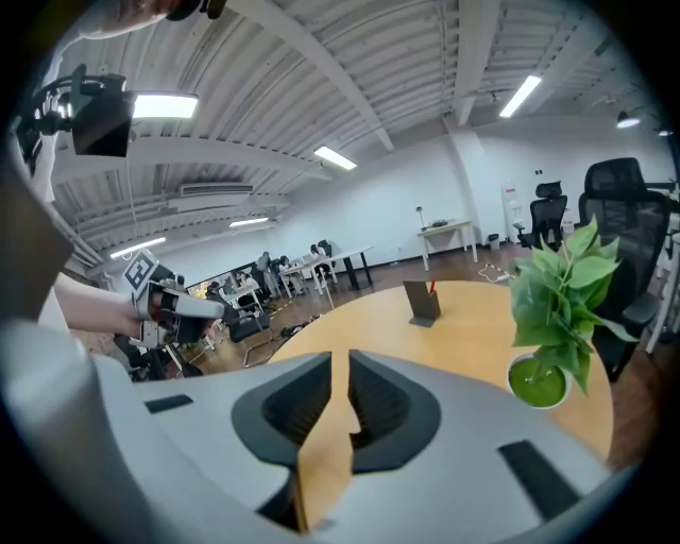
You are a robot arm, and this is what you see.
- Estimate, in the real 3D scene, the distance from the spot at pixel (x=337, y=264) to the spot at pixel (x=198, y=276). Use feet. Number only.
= 14.3
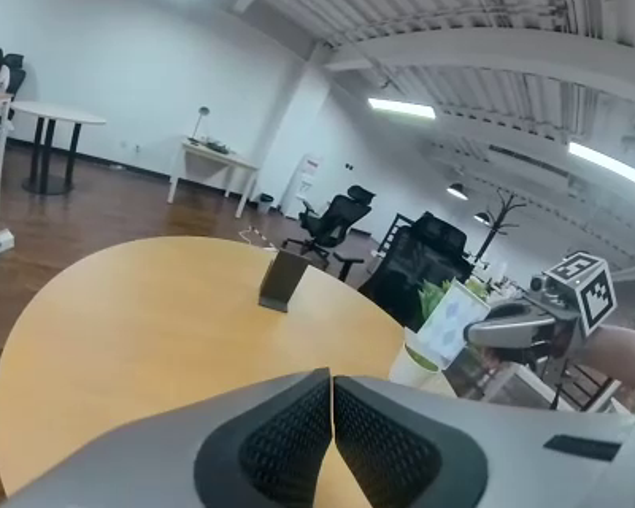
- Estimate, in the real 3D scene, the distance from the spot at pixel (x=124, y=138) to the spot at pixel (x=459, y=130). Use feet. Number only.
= 17.4
